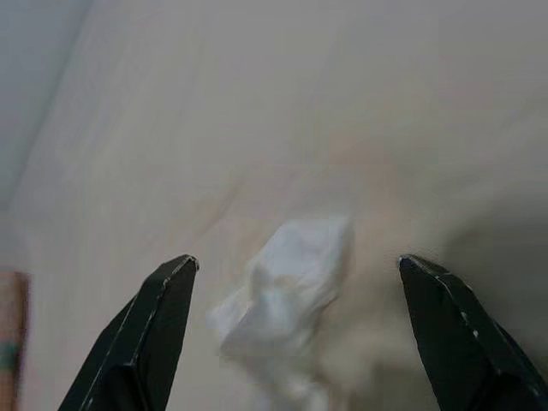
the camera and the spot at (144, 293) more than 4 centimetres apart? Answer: yes
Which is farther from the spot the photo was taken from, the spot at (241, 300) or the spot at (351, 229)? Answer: the spot at (241, 300)
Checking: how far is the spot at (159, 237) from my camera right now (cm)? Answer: approx. 22.5 centimetres
